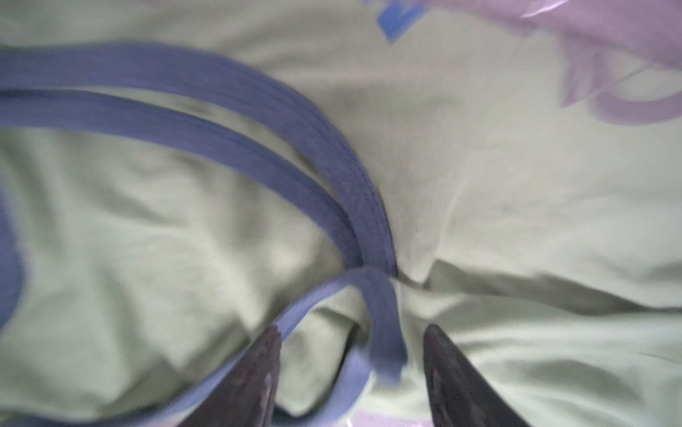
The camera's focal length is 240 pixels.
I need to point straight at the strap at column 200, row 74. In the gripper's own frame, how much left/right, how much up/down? 6.6 cm left, 8.9 cm up
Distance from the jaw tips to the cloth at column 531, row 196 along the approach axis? ~6.1 cm
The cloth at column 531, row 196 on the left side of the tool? no
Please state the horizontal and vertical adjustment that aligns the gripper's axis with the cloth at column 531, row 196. 10.7 cm right, 3.2 cm up
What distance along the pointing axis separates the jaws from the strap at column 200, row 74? ~6.5 cm
